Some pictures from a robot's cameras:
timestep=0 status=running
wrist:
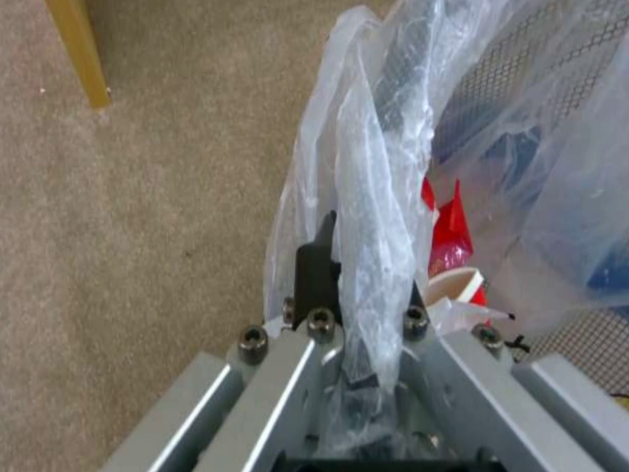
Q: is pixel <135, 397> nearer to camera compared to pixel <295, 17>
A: yes
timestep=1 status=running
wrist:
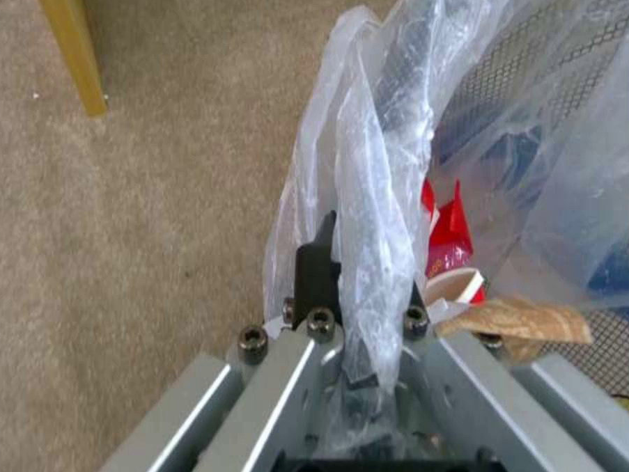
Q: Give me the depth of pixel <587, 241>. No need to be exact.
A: 21 cm
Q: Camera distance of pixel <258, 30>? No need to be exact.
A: 56 cm
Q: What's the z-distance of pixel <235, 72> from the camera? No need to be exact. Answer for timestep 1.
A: 52 cm
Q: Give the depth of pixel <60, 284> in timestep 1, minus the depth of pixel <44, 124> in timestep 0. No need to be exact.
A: -8 cm
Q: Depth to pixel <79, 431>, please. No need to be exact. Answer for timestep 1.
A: 33 cm
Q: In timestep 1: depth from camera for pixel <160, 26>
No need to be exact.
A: 52 cm
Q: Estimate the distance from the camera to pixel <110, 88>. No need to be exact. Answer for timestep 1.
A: 46 cm
